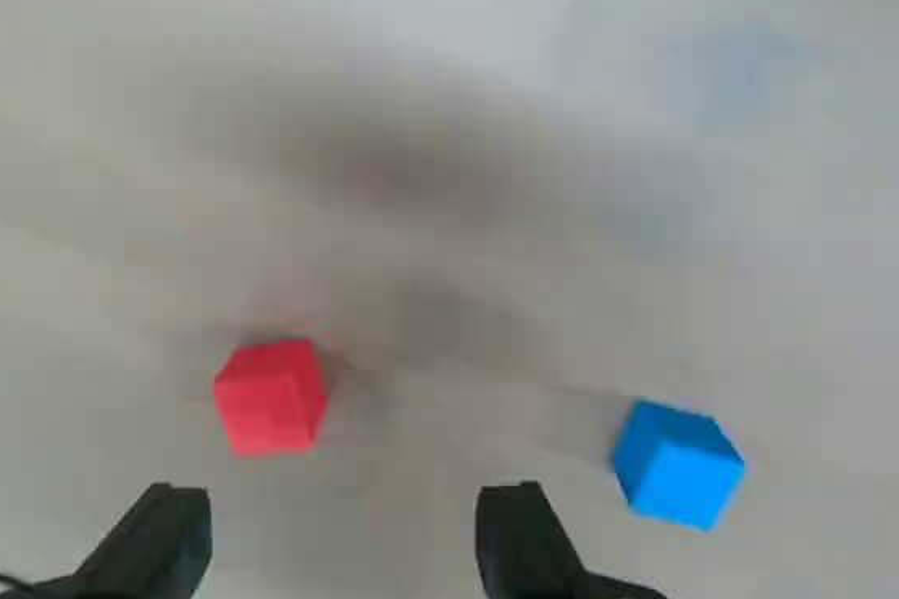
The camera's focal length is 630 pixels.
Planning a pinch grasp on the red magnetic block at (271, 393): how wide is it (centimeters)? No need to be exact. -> 5 centimeters
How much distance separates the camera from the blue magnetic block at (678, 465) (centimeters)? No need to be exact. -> 25 centimeters
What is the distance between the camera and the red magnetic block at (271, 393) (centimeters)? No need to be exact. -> 25 centimeters
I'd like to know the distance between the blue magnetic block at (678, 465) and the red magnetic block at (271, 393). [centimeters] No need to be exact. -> 16 centimeters
